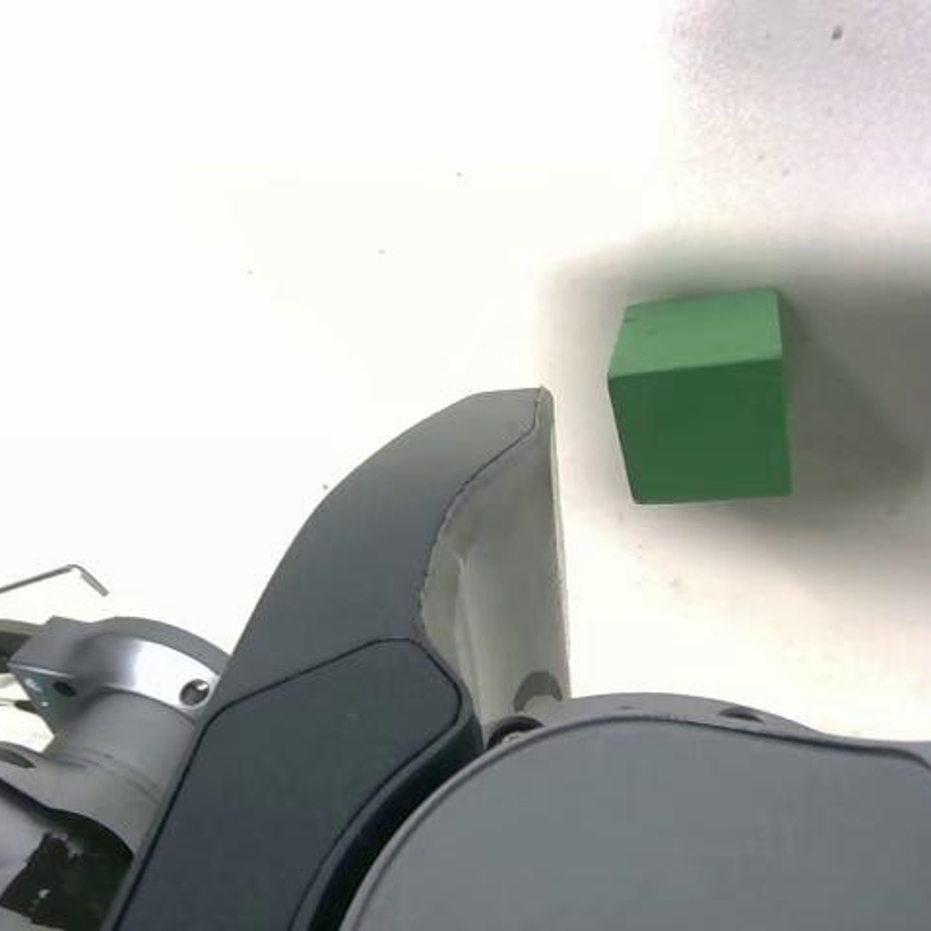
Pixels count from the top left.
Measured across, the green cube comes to 1.6 inches.
